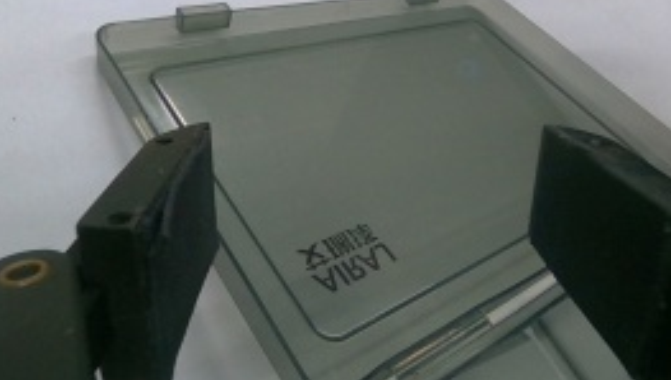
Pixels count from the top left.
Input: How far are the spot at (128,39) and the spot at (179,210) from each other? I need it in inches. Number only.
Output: 4.9
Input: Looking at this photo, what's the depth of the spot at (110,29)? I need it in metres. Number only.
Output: 0.178
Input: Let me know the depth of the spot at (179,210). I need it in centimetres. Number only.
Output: 8.3
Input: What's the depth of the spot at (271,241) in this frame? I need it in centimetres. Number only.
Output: 16.4
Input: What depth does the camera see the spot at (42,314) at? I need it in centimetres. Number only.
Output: 6.1
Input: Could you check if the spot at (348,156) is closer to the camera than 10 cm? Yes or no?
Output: No.
